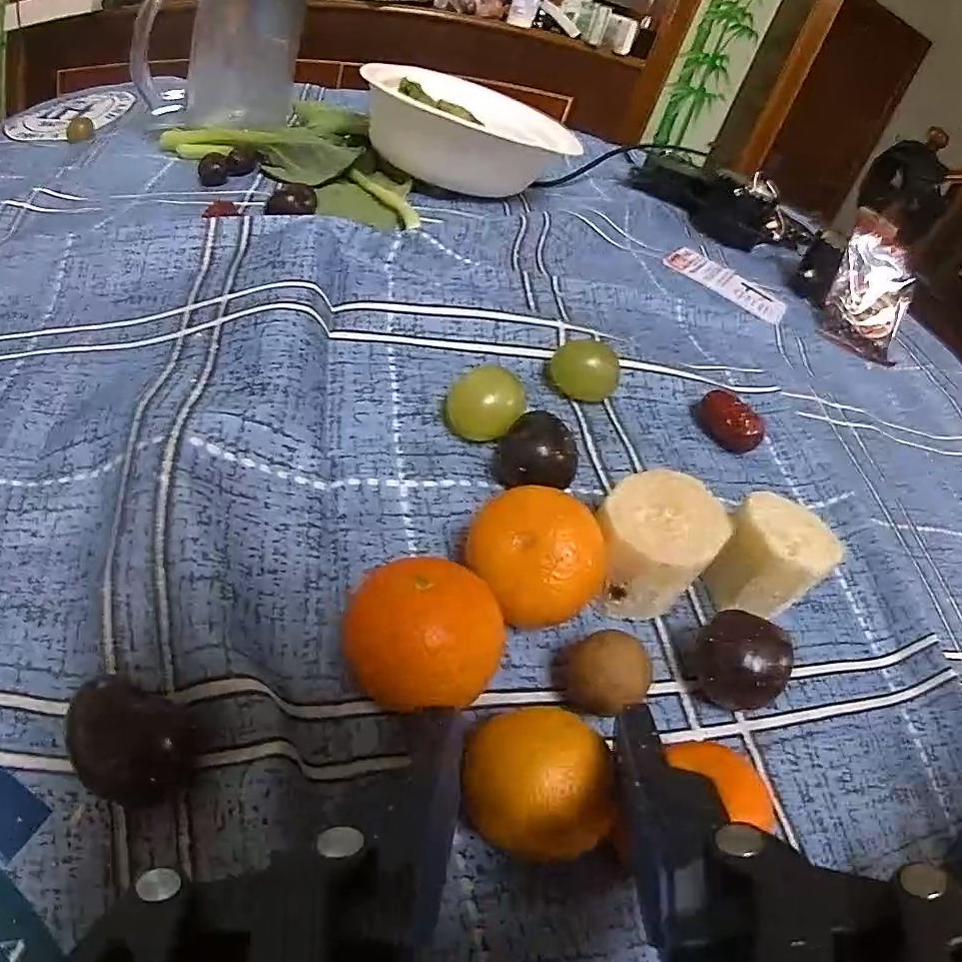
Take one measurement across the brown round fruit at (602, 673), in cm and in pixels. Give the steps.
Real size ≈ 2.3 cm
Opposite edges: (560, 693), (648, 653)
Size in pixels = √((648 − 560)² + (693 − 653)²) = 97 px
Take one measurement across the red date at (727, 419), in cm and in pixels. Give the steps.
Real size ≈ 3.0 cm
Opposite edges: (702, 395), (755, 447)
Size in pixels = √((755 − 702)² + (447 − 395)²) = 74 px
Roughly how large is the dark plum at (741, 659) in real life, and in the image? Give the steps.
Real size ≈ 2.6 cm
Opposite edges: (722, 708), (758, 617)
Size in pixels = √((758 − 722)² + (708 − 617)²) = 98 px
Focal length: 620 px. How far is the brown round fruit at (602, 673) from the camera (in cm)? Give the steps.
Depth = focal length × real size / size in pixels = 620 × 2.3 / 97 = 14.7 cm
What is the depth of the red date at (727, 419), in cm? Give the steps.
Depth = focal length × real size / size in pixels = 620 × 3.0 / 74 = 25.1 cm
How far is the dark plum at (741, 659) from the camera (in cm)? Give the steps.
Depth = focal length × real size / size in pixels = 620 × 2.6 / 98 = 16.4 cm
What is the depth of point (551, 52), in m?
0.76
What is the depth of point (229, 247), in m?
0.21
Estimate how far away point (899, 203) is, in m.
2.39
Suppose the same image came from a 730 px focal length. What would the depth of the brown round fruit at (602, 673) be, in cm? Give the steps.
Depth = focal length × real size / size in pixels = 730 × 2.3 / 97 = 17.3 cm
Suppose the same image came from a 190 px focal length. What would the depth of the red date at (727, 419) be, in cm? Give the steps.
Depth = focal length × real size / size in pixels = 190 × 3.0 / 74 = 7.7 cm
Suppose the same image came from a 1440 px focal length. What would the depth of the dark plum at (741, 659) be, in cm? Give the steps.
Depth = focal length × real size / size in pixels = 1440 × 2.6 / 98 = 38.2 cm
